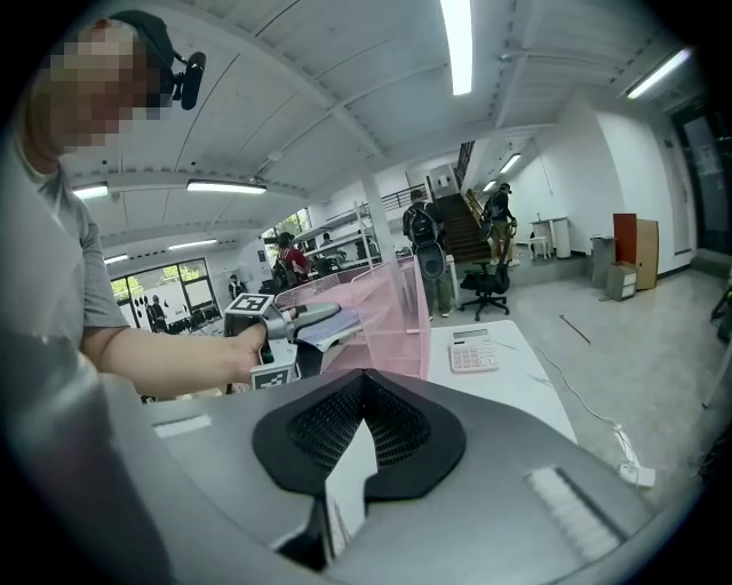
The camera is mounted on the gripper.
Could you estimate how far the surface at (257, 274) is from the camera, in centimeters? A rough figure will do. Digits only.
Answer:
558
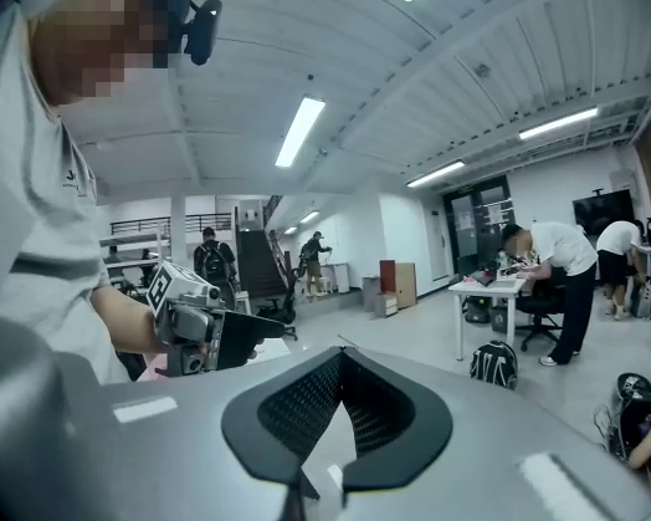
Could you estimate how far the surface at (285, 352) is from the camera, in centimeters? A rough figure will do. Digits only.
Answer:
82
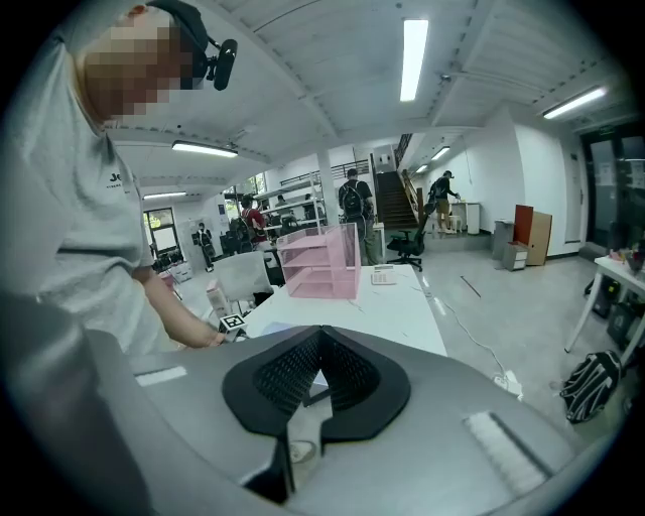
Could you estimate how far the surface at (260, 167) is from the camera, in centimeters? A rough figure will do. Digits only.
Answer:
372
